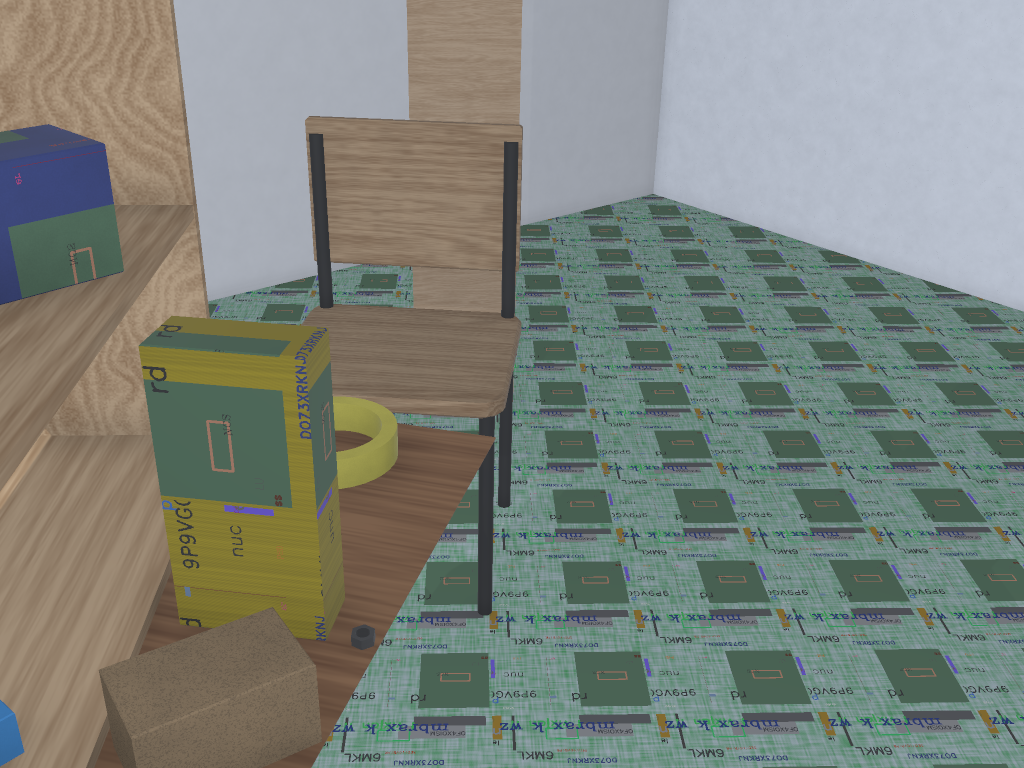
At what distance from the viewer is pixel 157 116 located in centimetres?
69.8

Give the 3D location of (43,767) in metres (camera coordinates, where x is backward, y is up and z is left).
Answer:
(-0.511, -0.184, 0.225)

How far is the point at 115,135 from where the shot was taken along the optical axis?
2.303ft

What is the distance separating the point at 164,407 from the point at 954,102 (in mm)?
3483

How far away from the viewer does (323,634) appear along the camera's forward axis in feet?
1.99

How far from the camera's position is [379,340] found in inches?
81.43

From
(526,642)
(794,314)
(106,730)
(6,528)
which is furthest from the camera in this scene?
(794,314)

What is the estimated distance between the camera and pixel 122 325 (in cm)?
76.2

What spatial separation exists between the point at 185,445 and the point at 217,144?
2.90m

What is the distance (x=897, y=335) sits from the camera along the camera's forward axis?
3300mm

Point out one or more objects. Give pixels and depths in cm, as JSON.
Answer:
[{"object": "box", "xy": [247, 470], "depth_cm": 56.5}]

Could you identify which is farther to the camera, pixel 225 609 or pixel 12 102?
pixel 12 102

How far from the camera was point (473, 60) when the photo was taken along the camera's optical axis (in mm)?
2441

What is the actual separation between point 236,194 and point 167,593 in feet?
9.48

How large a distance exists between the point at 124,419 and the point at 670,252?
3317 mm

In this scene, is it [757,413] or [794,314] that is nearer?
[757,413]

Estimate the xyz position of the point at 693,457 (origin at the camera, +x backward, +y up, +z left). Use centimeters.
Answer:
(-260.2, -18.0, -44.4)

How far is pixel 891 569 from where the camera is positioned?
2.21m
